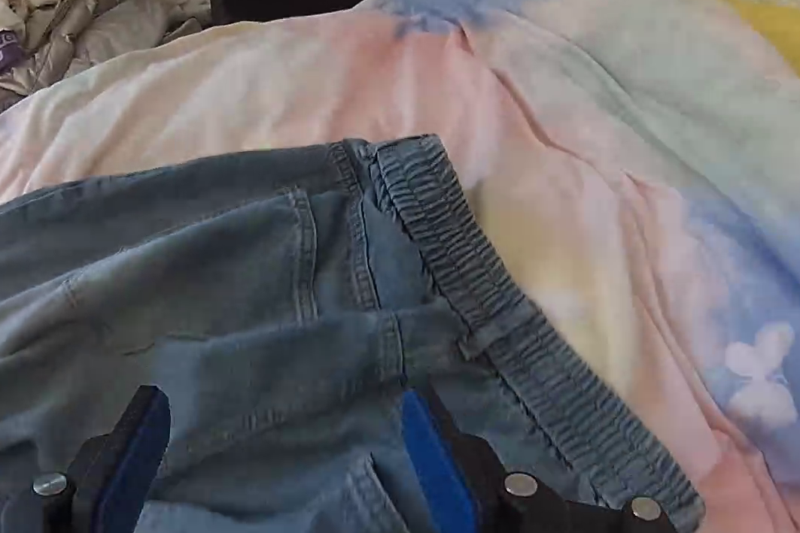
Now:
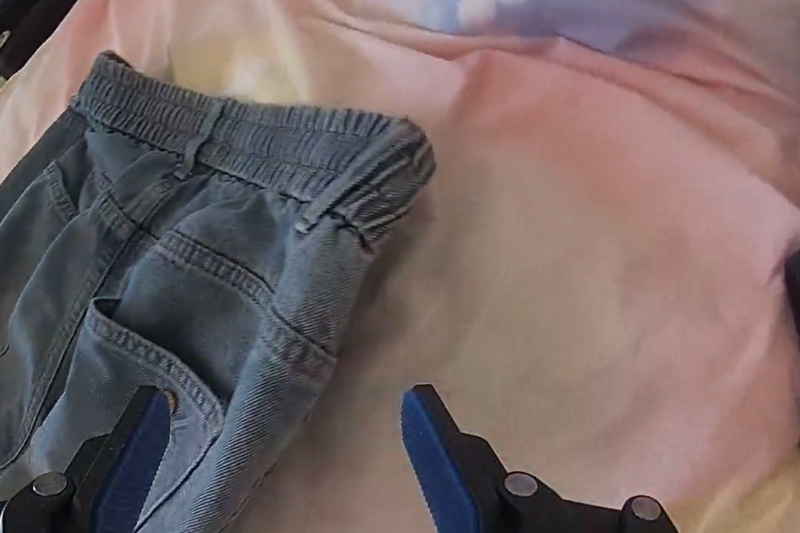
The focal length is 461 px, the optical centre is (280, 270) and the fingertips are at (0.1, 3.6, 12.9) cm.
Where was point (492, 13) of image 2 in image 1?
[750, 415]
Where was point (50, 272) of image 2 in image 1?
[270, 349]
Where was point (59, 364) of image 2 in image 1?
[221, 453]
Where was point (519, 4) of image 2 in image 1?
[768, 425]
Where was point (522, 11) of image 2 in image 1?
[766, 430]
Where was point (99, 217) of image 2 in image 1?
[376, 343]
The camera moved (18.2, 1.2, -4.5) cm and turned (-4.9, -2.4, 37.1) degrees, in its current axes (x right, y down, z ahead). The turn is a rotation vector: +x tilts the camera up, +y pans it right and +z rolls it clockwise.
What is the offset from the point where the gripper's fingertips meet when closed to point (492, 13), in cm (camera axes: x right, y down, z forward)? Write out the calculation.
Match in image 1: (750, 415)
Lens distortion: too large to triangulate
Depth by eye ~ 19.1 cm
Right of the camera ~ 10.9 cm
Down from the camera ~ -13.2 cm
From the fingertips = (right, down, depth) - fingertips = (10.9, -13.2, 19.1) - (0.1, 3.6, 12.9) = (10.8, -16.8, 6.2) cm
Between the fingers? no
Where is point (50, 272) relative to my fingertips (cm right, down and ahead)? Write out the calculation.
Match in image 1: (270, 349)
Lens distortion: too large to triangulate
Depth by eye ~ 28.5 cm
Right of the camera ~ -15.6 cm
Down from the camera ~ 0.1 cm
From the fingertips = (right, down, depth) - fingertips = (-15.6, 0.1, 28.5) - (0.1, 3.6, 12.9) = (-15.7, -3.5, 15.6) cm
Between the fingers? no
